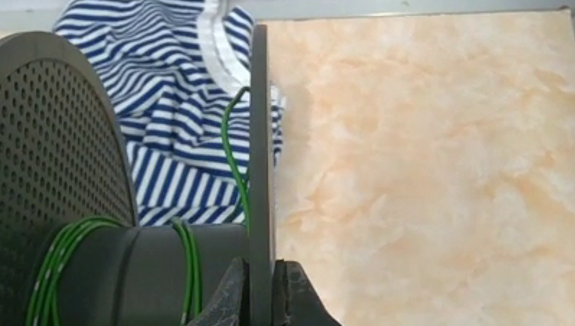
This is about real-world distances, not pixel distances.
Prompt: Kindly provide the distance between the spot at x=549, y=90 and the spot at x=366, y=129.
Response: 0.154 m

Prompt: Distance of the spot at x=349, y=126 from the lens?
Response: 0.500 m

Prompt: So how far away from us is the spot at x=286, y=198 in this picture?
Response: 0.480 m

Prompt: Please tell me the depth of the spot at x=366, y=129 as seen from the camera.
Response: 0.499 m

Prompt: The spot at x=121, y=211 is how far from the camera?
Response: 0.224 m

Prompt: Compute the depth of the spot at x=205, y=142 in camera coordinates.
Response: 0.452 m

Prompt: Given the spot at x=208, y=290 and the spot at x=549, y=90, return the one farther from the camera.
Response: the spot at x=549, y=90

